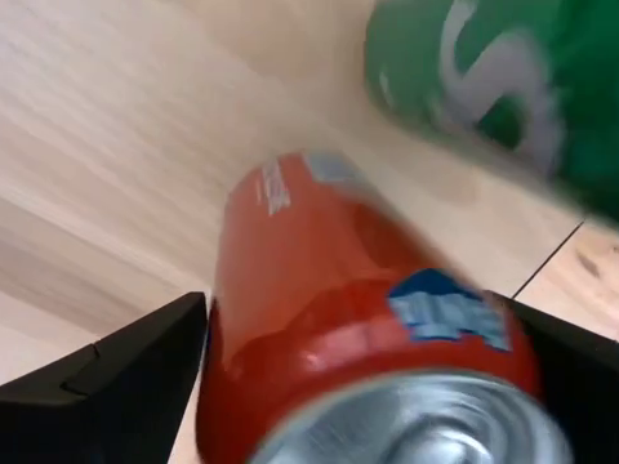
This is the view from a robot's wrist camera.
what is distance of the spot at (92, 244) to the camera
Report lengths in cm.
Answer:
21.1 cm.
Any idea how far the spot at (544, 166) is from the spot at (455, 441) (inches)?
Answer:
1.9 in.
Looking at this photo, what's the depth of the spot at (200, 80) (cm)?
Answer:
14.8 cm.
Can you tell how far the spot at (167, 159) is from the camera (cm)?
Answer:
15.7 cm.
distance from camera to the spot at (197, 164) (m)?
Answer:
0.159 m.
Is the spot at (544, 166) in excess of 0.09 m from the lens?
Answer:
Nope.
